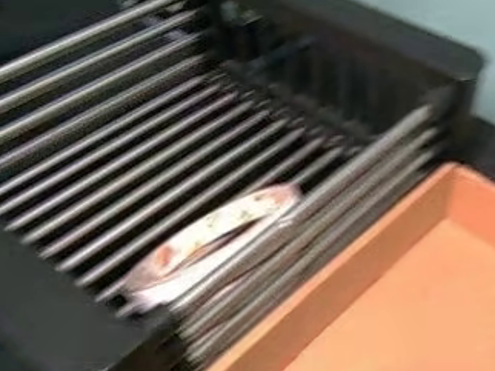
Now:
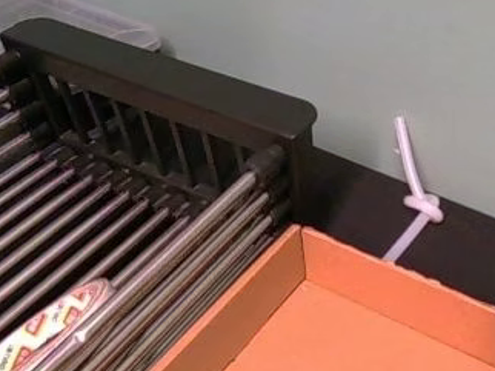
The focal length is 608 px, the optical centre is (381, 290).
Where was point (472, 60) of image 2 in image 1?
out of view
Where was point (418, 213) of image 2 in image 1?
out of view
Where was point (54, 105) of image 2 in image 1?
[225, 33]
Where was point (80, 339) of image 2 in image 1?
[282, 226]
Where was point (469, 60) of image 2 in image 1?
out of view
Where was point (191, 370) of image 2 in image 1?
[350, 277]
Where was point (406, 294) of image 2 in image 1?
out of view
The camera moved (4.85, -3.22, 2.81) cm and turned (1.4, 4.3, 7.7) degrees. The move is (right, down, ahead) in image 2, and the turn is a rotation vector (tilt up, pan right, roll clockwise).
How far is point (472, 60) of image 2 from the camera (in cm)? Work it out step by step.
Same point in image 1: out of view, so can't triangulate
Estimated depth ≈ 33.1 cm
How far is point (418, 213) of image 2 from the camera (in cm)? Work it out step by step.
Same point in image 1: out of view, so can't triangulate
Estimated depth ≈ 38.6 cm
